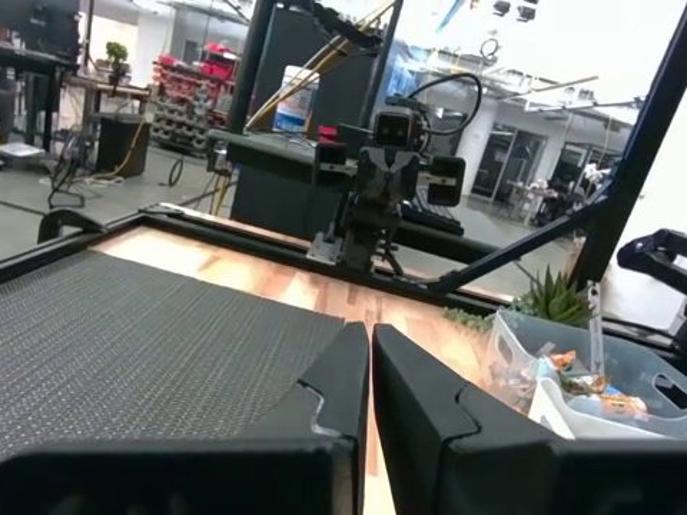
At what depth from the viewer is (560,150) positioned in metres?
3.597

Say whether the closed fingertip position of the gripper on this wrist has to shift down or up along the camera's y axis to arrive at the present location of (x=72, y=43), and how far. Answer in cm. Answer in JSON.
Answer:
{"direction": "up", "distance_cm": 158.8}

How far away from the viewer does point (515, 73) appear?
3.306 meters

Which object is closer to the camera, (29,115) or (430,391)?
(430,391)

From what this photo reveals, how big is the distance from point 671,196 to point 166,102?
11.970 feet

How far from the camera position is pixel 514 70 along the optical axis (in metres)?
3.304

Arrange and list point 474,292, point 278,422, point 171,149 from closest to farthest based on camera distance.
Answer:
point 278,422
point 474,292
point 171,149

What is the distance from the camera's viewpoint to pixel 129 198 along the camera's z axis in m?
3.056

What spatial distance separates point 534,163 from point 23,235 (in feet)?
11.342

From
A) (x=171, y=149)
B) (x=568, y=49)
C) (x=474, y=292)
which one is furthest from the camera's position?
(x=171, y=149)

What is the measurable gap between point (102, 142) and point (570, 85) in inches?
131.48

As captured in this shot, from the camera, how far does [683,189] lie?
278.2 cm

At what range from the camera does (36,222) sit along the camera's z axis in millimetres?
2450

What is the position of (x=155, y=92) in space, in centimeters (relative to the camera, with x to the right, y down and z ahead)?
(-154.5, -135.3, 373.5)

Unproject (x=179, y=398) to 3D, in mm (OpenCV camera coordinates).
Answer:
(-120, 103, 332)

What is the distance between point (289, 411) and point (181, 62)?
13.544 feet

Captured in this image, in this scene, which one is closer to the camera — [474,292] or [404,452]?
[404,452]

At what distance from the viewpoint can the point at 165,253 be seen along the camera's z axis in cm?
55.1

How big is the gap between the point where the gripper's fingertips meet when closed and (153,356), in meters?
0.309

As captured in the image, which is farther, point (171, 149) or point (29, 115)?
point (171, 149)

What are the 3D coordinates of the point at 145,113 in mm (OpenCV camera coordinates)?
(-1641, -1187, 3764)

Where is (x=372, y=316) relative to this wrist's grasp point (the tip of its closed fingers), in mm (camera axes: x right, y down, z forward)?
(27, 49, 434)

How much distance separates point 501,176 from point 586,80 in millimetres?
860

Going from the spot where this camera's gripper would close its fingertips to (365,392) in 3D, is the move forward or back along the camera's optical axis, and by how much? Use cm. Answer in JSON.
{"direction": "back", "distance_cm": 3.7}

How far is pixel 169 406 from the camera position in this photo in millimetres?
321

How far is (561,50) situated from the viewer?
3.220m

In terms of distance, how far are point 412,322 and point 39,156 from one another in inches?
143.44
